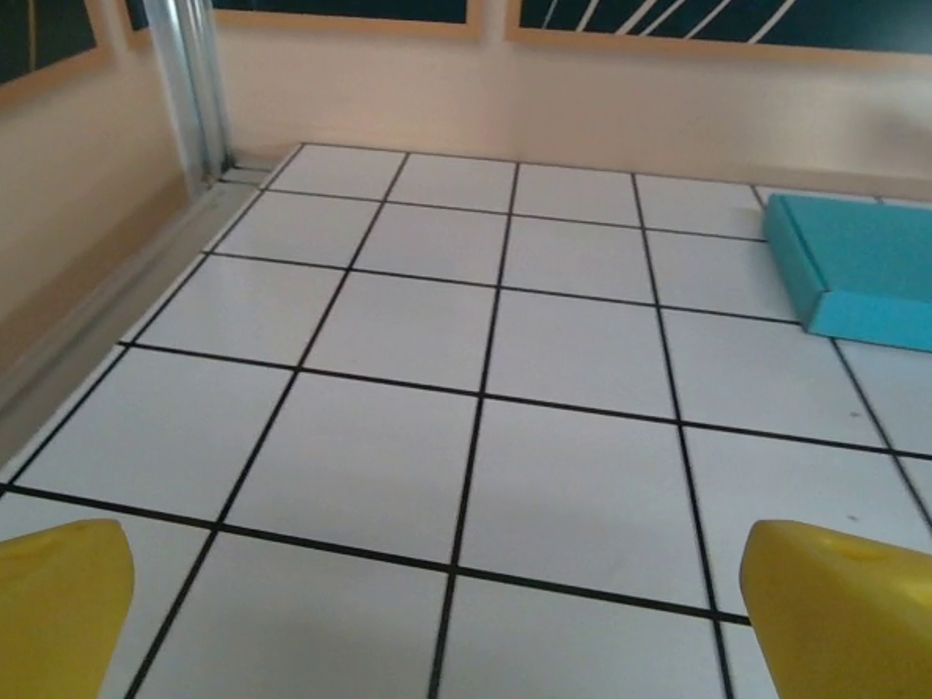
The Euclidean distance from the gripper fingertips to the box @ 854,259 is 39.2 cm.
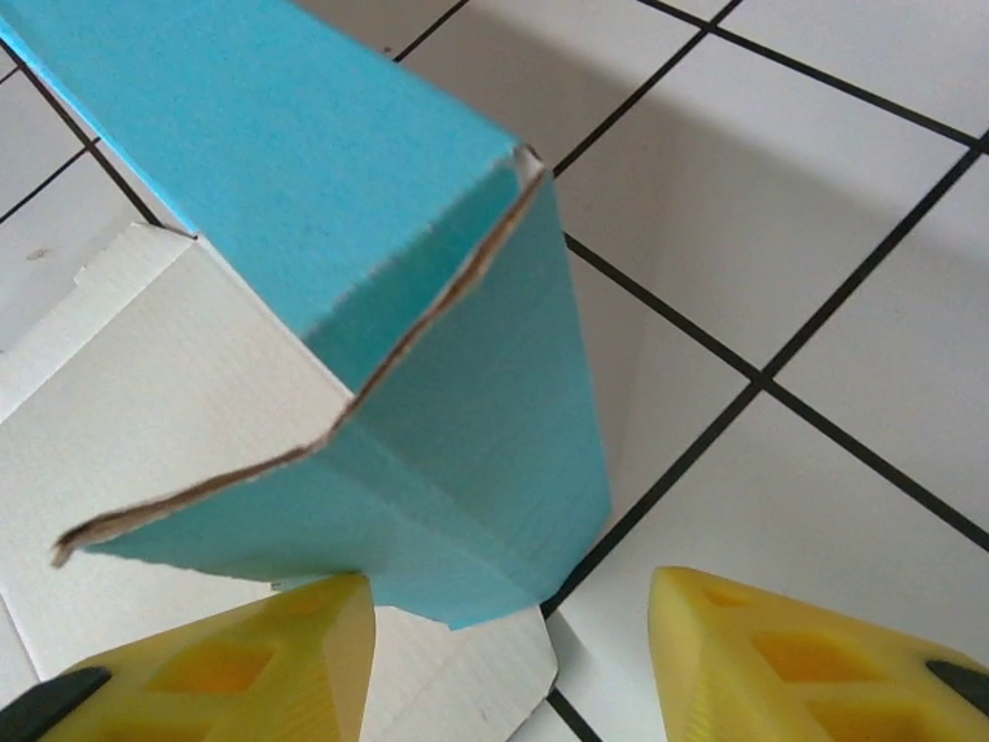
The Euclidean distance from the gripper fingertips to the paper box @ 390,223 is 6.3 cm.
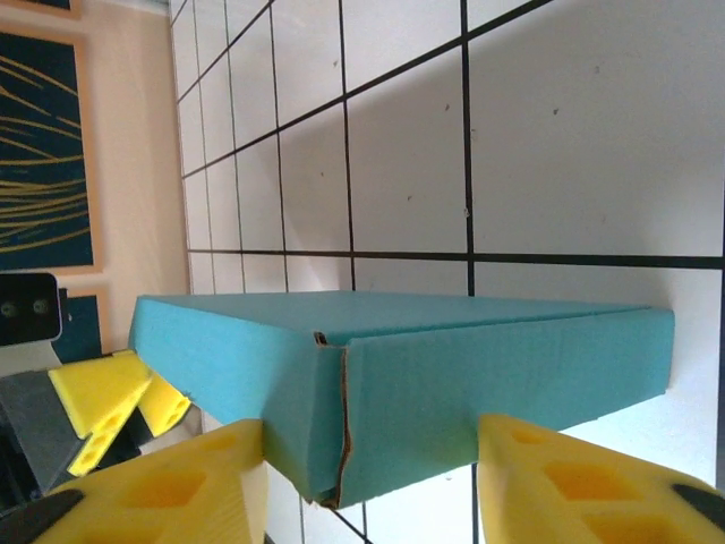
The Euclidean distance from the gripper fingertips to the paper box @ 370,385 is 1.9 cm.
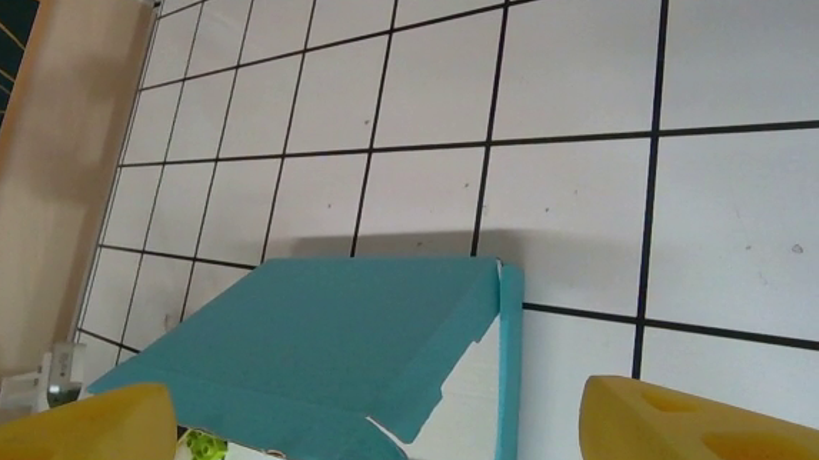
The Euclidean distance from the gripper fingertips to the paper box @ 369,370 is 16.0 cm.
